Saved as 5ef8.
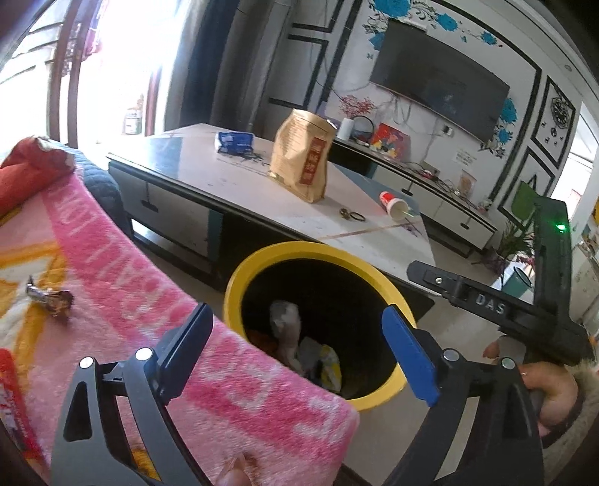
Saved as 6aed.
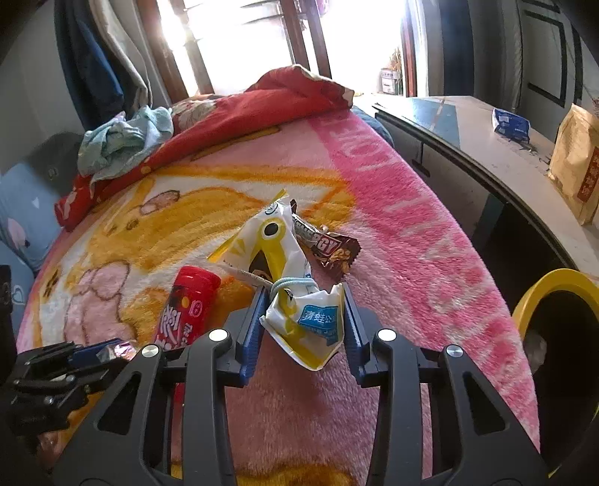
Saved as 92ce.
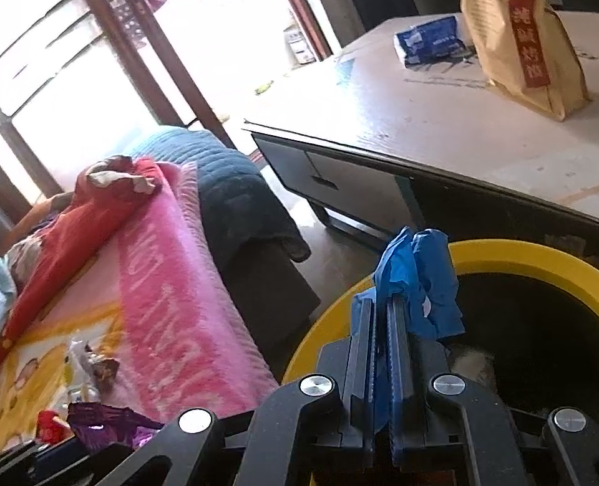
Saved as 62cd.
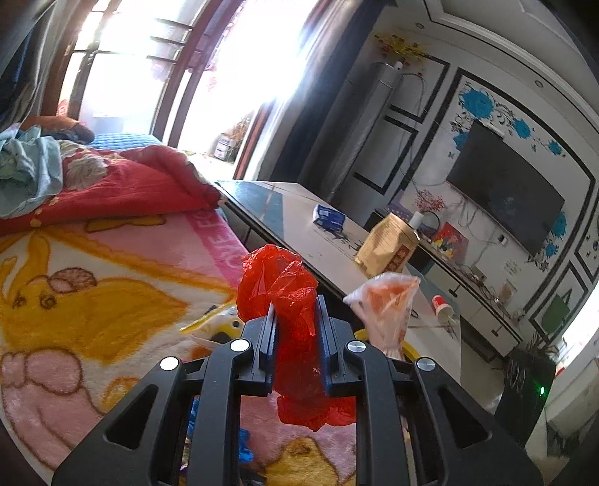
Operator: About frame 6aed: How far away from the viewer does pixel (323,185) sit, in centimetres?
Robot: 22.5 centimetres.
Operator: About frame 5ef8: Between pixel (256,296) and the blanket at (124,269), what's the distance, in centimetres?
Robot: 20.4 centimetres.
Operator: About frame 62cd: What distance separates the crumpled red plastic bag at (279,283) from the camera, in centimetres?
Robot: 10.9 centimetres.
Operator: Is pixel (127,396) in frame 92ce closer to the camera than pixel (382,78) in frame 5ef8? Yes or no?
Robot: Yes.
